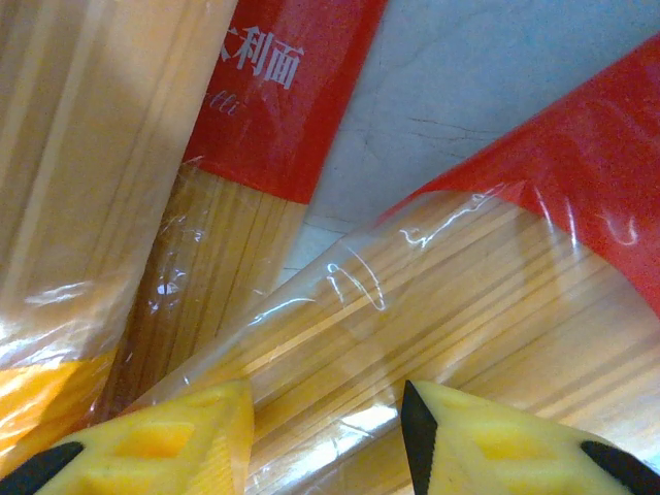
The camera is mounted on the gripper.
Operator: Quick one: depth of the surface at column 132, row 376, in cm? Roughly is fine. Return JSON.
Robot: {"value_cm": 12}
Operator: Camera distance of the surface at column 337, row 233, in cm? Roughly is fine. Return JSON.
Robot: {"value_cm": 14}
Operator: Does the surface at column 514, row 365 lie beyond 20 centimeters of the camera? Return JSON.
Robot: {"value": false}
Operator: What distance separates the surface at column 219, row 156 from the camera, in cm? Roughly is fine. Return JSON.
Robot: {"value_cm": 11}
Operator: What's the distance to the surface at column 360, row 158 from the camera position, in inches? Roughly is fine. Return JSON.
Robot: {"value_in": 5}
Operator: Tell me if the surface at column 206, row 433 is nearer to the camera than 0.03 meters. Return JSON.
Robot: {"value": false}
